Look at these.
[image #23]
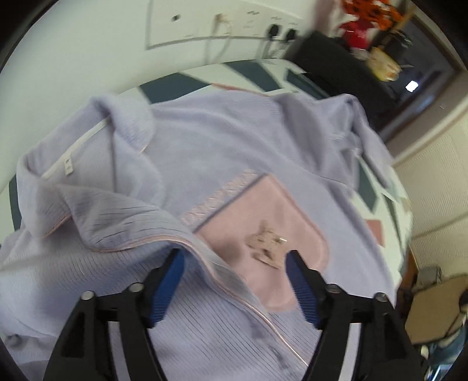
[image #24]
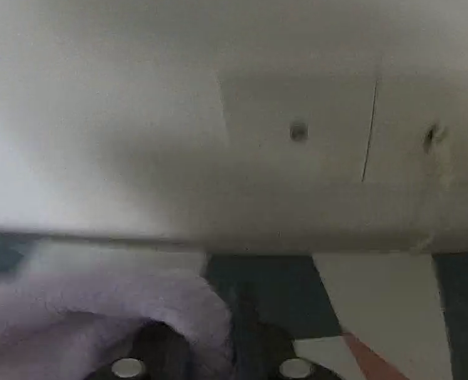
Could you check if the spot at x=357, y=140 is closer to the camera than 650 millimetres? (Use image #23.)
Yes.
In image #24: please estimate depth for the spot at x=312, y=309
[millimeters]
In camera coordinates, the spot at x=312, y=309 has a depth of 243 millimetres.
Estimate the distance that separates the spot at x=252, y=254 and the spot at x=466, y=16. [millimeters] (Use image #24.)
The spot at x=252, y=254 and the spot at x=466, y=16 sit about 209 millimetres from each other.
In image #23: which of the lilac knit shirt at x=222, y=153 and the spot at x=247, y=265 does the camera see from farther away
Depth comparison of the lilac knit shirt at x=222, y=153 and the spot at x=247, y=265: the farther is the lilac knit shirt at x=222, y=153.
